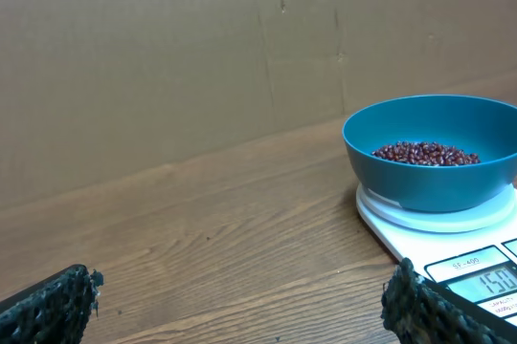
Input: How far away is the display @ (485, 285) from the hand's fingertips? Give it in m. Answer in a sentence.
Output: Right now, the display @ (485, 285) is 0.244 m from the gripper tips.
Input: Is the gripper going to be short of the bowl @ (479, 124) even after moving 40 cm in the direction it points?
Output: No
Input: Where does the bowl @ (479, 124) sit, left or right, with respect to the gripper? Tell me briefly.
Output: Measured against the claw, the bowl @ (479, 124) lies right.
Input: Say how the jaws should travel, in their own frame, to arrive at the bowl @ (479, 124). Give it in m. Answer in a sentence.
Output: Go 0.254 m to the right, 0.028 m down and 0.254 m forward.
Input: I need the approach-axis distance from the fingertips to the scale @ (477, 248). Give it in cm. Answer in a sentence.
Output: The axial distance from the jaws to the scale @ (477, 248) is 14.0 cm.
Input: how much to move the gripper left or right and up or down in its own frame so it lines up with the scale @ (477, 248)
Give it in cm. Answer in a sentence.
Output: It's 20.1 cm to the right and 10.4 cm down in the gripper's frame.
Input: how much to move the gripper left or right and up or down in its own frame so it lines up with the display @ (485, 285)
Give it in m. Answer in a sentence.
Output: It's 0.188 m to the right and 0.113 m down in the gripper's frame.
